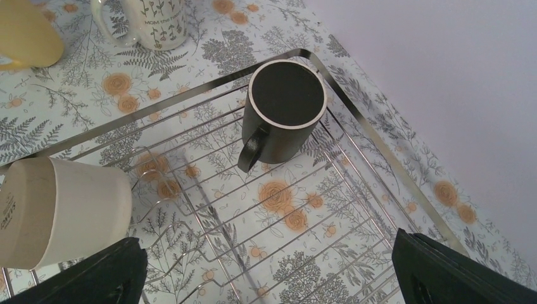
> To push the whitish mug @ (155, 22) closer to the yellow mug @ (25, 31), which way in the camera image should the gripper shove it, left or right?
left
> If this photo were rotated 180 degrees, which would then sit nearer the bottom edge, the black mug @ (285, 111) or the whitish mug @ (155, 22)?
the whitish mug
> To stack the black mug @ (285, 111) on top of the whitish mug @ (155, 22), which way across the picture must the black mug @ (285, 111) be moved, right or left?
left
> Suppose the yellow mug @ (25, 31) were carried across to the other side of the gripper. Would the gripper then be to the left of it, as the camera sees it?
yes
